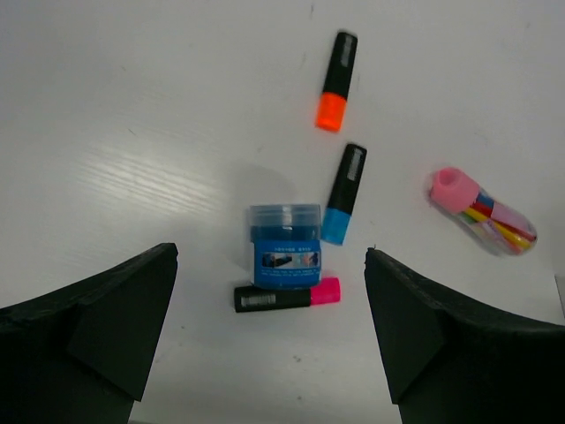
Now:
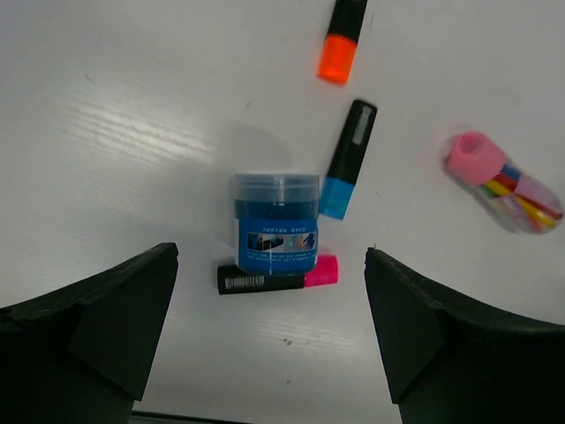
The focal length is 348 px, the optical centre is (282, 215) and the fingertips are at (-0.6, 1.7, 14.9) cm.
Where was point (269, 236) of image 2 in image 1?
[280, 254]
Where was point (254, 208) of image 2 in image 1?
[266, 231]
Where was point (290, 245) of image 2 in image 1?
[298, 262]
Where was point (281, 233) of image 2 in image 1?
[290, 252]
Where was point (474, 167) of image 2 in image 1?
[453, 196]
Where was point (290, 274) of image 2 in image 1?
[298, 287]
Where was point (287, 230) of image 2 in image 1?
[295, 249]
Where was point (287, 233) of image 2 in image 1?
[295, 252]
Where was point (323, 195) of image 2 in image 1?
[324, 223]
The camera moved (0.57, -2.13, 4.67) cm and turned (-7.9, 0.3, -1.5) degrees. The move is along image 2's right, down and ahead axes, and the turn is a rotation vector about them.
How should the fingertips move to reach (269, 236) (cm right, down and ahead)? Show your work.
Same point in image 1: (280, 254)
Lens distortion: small
Corrected for the turn = (280, 254) rotated by (7.9, -0.3, 1.5) degrees = (278, 206)
Shift in y = 206 − 236 = -30 px
Pixels from centre = 206 − 215 = -9 px
Depth = (focal length × move down − pixels from centre × move ahead) ÷ shift = (348 × (-2.13) − (-9) × 4.67) ÷ (-30) = (-741.24 − (-42.03)) ÷ (-30) = -699.21 ÷ (-30) = 23.3 cm
Right of the camera = (x − centre x) × depth ÷ focal length = (269 − 282) × 23.3 ÷ 348 = -0.9 cm
Down from the camera = (y − centre y) × depth ÷ focal length = (236 − 215) × 23.3 ÷ 348 = 1.4 cm
Offset = (right, down, depth) − fingertips = (-0.9, 1.4, 23.3) − (-0.6, 1.7, 14.9) = (-0.3, -0.3, 8.4) cm
Between the fingers? no
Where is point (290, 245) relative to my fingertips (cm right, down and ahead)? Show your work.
Same point in image 1: (298, 262)
Lens distortion: small
Corrected for the turn = (298, 262) rotated by (7.9, -0.3, 1.5) degrees = (295, 214)
Shift in y = 214 − 245 = -31 px
Pixels from centre = 214 − 215 = -1 px
Depth = (focal length × move down − pixels from centre × move ahead) ÷ shift = (348 × (-2.13) − (-1) × 4.67) ÷ (-31) = (-741.24 − (-4.67)) ÷ (-31) = -736.57 ÷ (-31) = 23.8 cm
Right of the camera = (x − centre x) × depth ÷ focal length = (290 − 282) × 23.8 ÷ 348 = 0.5 cm
Down from the camera = (y − centre y) × depth ÷ focal length = (245 − 215) × 23.8 ÷ 348 = 2.1 cm
Offset = (right, down, depth) − fingertips = (0.5, 2.1, 23.8) − (-0.6, 1.7, 14.9) = (1.1, 0.4, 8.9) cm
Between the fingers? no
